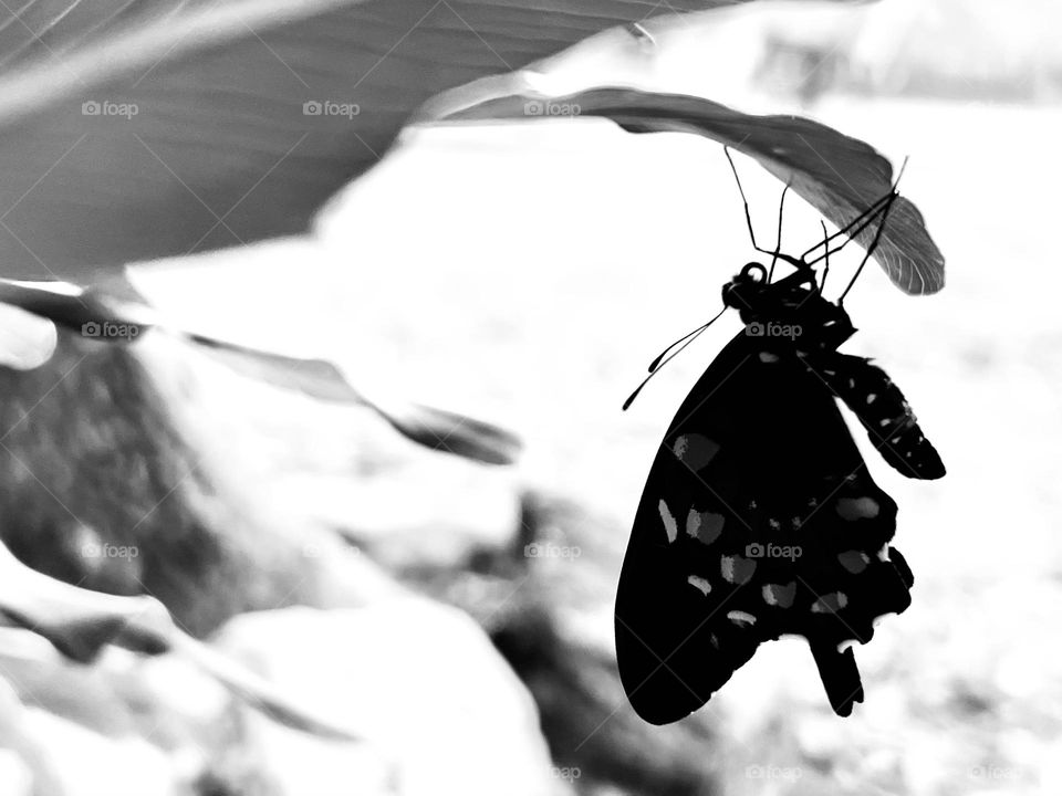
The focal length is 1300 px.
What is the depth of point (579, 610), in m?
0.18
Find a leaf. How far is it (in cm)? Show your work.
Pixel: (776, 150)
Opposite edges: (457, 111), (939, 252)
Size in the image = √((939 - 457)² + (252 - 111)²) = 502 px
Real size ≈ 5.7 cm
Depth = focal length · real size / size in the image = 1300 · 5.7 / 502 = 14.8 cm
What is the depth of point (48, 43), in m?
0.15
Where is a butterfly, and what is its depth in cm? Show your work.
Pixel: (770, 501)
Opposite edges: (682, 718), (894, 187)
Size in the image = √((894 - 682)² + (718 - 187)²) = 572 px
Real size ≈ 7.3 cm
Depth = focal length · real size / size in the image = 1300 · 7.3 / 572 = 16.6 cm
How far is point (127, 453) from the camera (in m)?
0.18
